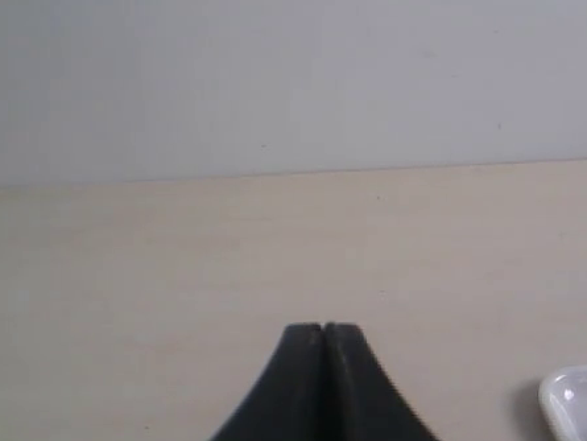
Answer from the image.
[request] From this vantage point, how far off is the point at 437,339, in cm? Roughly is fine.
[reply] 43 centimeters
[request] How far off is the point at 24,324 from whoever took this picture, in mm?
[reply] 477 millimeters
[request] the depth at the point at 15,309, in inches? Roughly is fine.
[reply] 19 inches
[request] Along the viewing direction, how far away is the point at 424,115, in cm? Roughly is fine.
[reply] 63 centimeters
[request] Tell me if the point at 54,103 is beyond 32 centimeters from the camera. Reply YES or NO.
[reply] YES
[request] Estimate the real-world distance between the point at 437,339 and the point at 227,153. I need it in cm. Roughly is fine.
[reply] 31 centimeters
